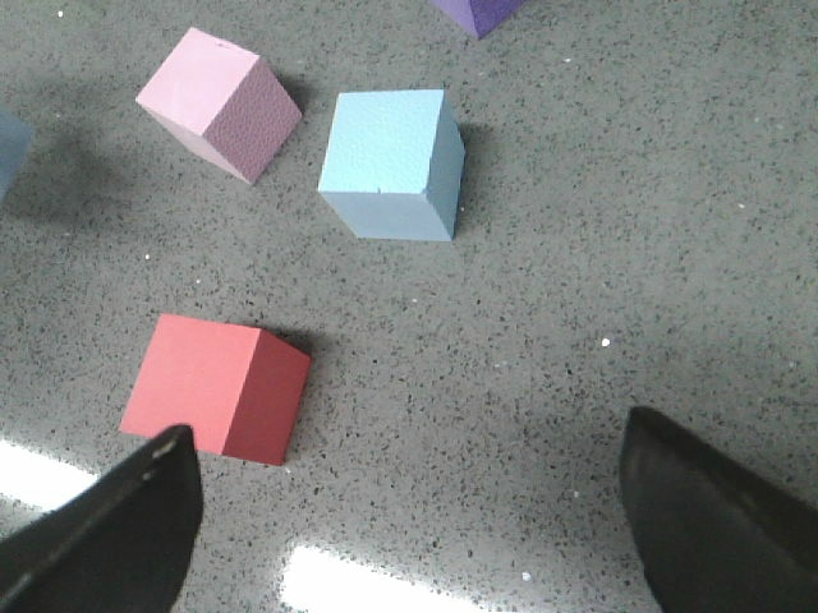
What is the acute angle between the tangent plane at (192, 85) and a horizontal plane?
0°.
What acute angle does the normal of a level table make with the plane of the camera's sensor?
65°.
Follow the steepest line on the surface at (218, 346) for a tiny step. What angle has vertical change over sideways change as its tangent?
0°.
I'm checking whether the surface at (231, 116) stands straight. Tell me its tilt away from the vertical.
0°.
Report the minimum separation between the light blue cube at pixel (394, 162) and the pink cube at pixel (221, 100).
7 cm.
